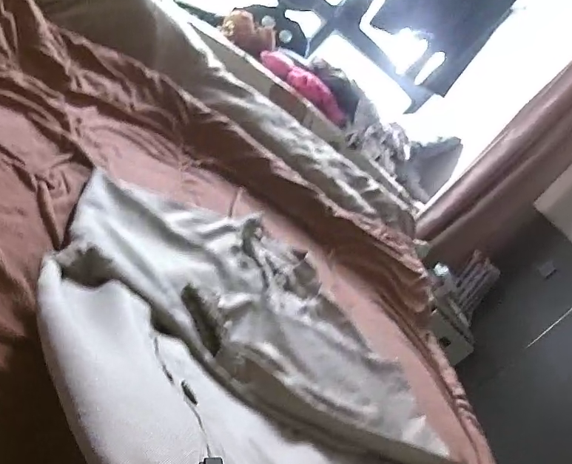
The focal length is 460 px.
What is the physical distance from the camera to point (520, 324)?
196.8cm

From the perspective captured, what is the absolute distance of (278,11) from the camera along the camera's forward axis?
2238 mm

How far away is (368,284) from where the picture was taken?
3.699 feet

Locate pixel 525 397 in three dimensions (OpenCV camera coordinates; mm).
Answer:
(1092, 630, 1739)

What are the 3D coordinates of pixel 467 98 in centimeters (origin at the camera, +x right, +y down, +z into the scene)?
(107.9, -82.5, 248.1)

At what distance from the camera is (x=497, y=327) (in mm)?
2057

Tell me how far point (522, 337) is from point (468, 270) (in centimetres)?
41.4

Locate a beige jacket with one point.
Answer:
(289,372)

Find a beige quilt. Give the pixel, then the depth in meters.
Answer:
[252, 106], 1.303 meters

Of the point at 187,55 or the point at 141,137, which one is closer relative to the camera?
the point at 141,137

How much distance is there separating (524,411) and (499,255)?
85.0cm

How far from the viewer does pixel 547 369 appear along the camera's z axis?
1.74m

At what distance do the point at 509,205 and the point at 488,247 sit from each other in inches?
9.80

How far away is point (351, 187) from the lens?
145.0 cm

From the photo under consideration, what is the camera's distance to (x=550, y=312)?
6.160 ft

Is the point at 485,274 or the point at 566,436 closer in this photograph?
the point at 566,436

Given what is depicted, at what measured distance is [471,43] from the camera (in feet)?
7.03

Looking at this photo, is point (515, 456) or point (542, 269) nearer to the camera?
point (515, 456)

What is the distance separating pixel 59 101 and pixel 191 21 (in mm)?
1221
